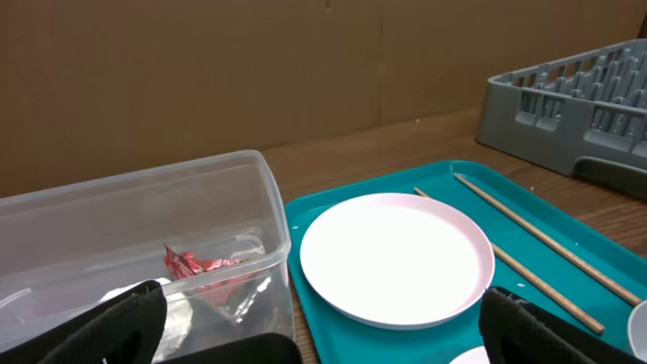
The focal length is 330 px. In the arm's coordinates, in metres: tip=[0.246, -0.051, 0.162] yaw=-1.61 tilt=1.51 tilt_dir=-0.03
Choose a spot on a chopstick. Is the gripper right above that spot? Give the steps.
Chopstick: pixel (608, 282)
Spot straight below the gripper: below the image
Gap right in the image ~ 0.241 m
Gap up in the image ~ 0.143 m
Image right, in the arm's axes = (cos(yaw), sin(yaw)) = (cos(-1.61), sin(-1.61)) = (-0.039, -0.999)
Image up, in the arm's axes = (-sin(yaw), cos(yaw)) = (0.999, -0.039)
Move = gap right * image right + gap up * image up = 0.241 * (-0.039, -0.999) + 0.143 * (0.999, -0.039) = (0.133, -0.246) m
Goal = tip + move = (0.246, -0.051) + (0.133, -0.246) = (0.379, -0.297) m
Distance to move = sqrt(0.133**2 + (-0.246)**2) = 0.280 m
Lined up (within 0.02 m)? 0.280 >= 0.02, so no
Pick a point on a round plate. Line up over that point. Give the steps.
Round plate: pixel (398, 256)
Spot straight below the gripper: below the image
Gap right in the image ~ 0.065 m
Gap up in the image ~ 0.193 m
Image right, in the arm's axes = (cos(yaw), sin(yaw)) = (cos(-1.61), sin(-1.61)) = (-0.039, -0.999)
Image up, in the arm's axes = (-sin(yaw), cos(yaw)) = (0.999, -0.039)
Move = gap right * image right + gap up * image up = 0.065 * (-0.039, -0.999) + 0.193 * (0.999, -0.039) = (0.190, -0.072) m
Goal = tip + move = (0.246, -0.051) + (0.190, -0.072) = (0.436, -0.123) m
Distance to move = sqrt(0.190**2 + (-0.072)**2) = 0.203 m
Lined up before the move (within 0.02 m)? 0.203 >= 0.02, so no
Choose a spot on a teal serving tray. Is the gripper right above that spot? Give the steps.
Teal serving tray: pixel (351, 343)
Spot straight below the gripper: below the image
Gap right in the image ~ 0.010 m
Gap up in the image ~ 0.101 m
Image right, in the arm's axes = (cos(yaw), sin(yaw)) = (cos(-1.61), sin(-1.61)) = (-0.039, -0.999)
Image up, in the arm's axes = (-sin(yaw), cos(yaw)) = (0.999, -0.039)
Move = gap right * image right + gap up * image up = 0.010 * (-0.039, -0.999) + 0.101 * (0.999, -0.039) = (0.101, -0.014) m
Goal = tip + move = (0.246, -0.051) + (0.101, -0.014) = (0.347, -0.065) m
Distance to move = sqrt(0.101**2 + (-0.014)**2) = 0.102 m
Lined up (within 0.02 m)? 0.102 >= 0.02, so no
